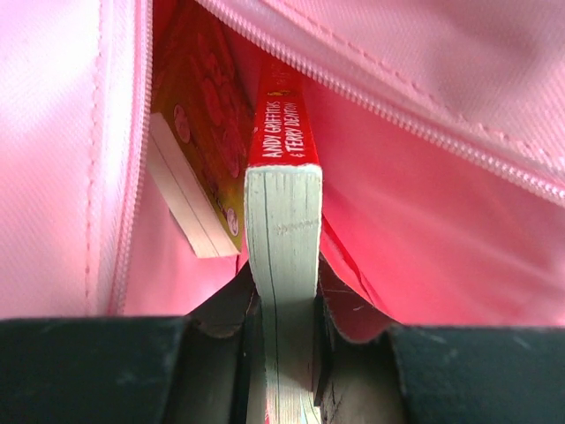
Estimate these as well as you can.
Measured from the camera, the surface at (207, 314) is eight centimetres away.
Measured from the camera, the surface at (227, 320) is eight centimetres away.
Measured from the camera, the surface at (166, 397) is four centimetres away.
